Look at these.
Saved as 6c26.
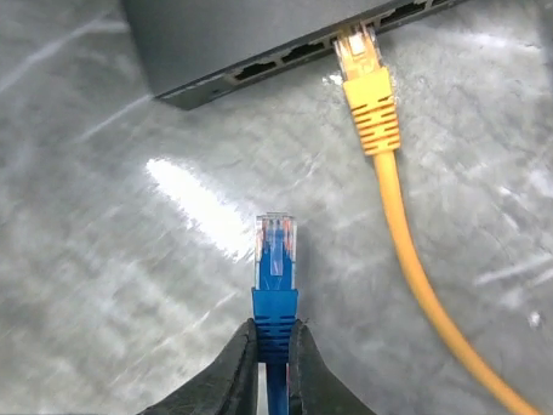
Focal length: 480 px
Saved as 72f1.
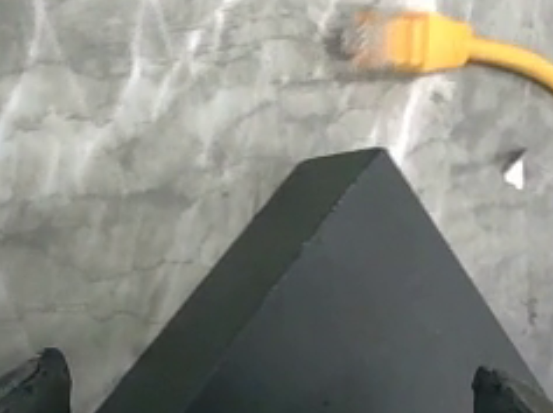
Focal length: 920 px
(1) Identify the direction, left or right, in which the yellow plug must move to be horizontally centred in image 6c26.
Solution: Left
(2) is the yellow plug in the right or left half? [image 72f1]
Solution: Right
